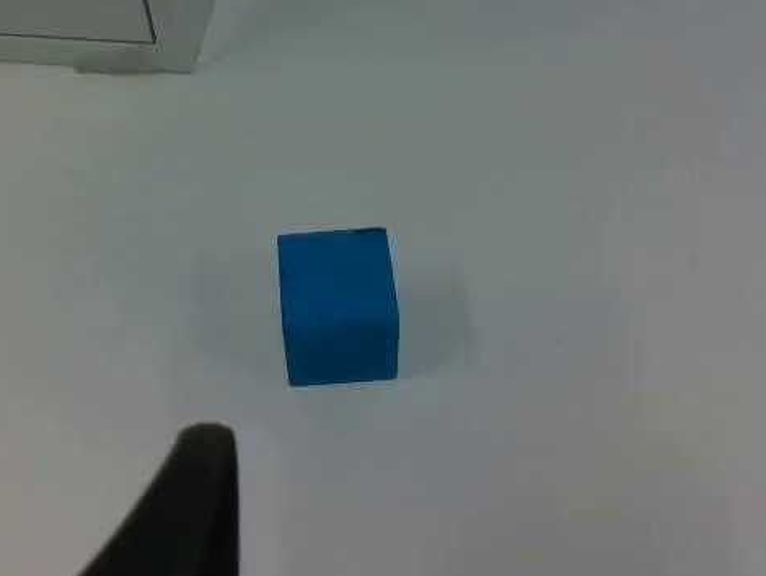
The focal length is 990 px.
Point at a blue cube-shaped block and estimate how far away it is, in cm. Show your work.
Pixel: (334, 273)
Edges: (333, 233), (345, 382)
Size in pixels = √((345 − 333)² + (382 − 233)²) = 149 px
True size ≈ 6.7 cm
Depth = focal length × true size / size in pixels = 990 × 6.7 / 149 = 44.5 cm
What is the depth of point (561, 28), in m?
0.585
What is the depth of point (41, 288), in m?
0.487
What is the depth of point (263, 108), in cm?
55.9
